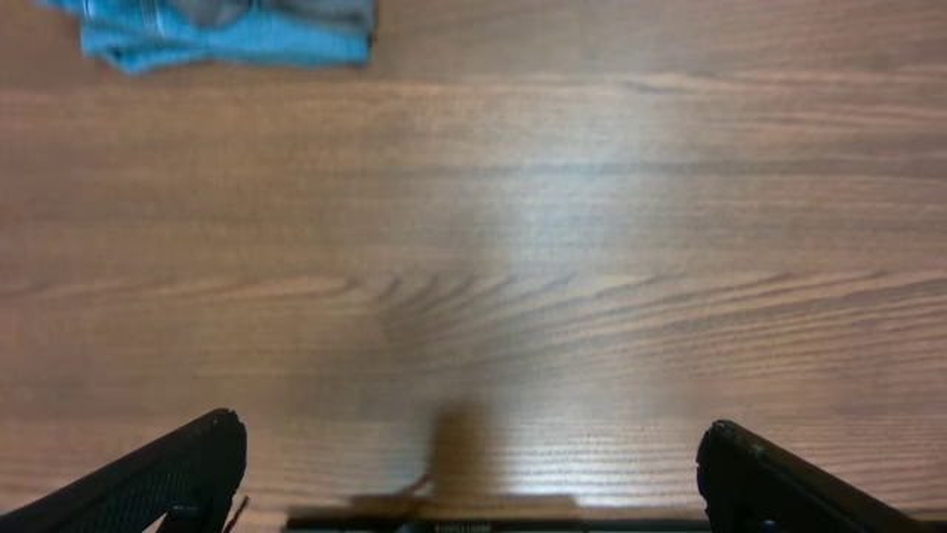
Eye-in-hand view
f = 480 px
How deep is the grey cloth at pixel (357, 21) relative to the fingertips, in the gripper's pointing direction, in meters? 0.335 m
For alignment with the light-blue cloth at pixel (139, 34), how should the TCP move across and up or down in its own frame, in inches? left: 9.9 in, then up: 2.8 in
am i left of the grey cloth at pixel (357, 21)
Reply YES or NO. NO
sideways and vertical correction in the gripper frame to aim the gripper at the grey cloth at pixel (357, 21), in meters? left: 0.089 m, then up: 0.080 m
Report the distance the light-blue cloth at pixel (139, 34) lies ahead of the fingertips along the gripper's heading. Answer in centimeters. 32.6 cm
